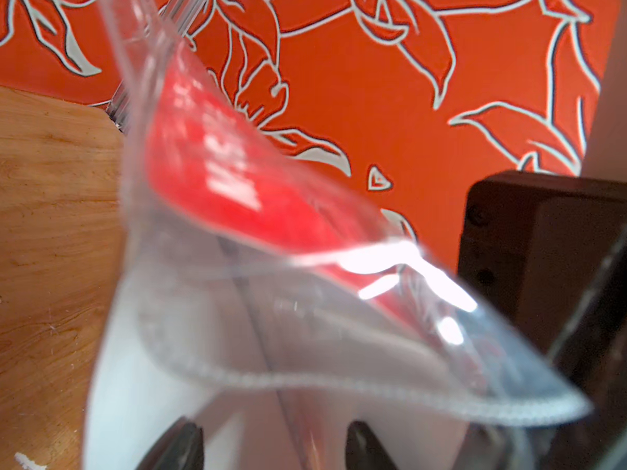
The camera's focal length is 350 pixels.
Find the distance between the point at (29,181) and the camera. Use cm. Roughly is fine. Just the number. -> 36
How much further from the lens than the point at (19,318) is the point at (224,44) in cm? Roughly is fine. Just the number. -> 35
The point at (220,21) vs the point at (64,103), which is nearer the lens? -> point at (64,103)
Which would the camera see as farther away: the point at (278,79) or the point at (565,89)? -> point at (278,79)
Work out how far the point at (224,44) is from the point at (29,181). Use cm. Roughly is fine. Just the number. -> 39
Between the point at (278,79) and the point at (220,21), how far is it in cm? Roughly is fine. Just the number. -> 15
